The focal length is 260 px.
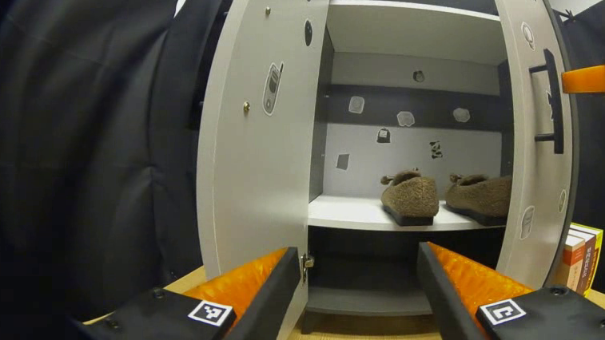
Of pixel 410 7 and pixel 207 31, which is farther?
pixel 207 31

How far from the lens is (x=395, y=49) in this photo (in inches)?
22.63

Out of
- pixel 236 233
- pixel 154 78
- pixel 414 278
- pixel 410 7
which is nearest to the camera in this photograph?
pixel 236 233

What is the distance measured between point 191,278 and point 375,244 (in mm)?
584

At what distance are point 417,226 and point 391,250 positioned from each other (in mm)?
334

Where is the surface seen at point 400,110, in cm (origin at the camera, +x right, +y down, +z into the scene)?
(25.6, -17.7, 62.2)

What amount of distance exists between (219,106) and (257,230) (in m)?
0.125

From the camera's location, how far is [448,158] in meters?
0.607

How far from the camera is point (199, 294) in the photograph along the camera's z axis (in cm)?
9.8

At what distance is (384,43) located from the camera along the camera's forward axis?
1.805 feet

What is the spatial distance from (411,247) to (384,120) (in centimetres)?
41.0

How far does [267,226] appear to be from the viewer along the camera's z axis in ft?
0.792

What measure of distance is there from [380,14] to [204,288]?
1.852 feet

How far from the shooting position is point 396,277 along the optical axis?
1.703 feet

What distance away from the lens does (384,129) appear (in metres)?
0.641

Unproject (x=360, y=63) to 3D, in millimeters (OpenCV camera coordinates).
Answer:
(149, -330, 628)

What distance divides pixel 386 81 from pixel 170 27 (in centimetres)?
95.2

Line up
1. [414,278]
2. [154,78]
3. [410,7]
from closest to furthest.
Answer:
[410,7] → [414,278] → [154,78]

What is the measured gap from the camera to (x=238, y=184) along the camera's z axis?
0.183 meters

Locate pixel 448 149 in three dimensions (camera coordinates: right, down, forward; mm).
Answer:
(390, -53, 604)

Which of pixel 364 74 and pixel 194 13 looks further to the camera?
pixel 194 13

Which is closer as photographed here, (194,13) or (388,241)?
(388,241)

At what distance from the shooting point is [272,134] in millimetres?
240
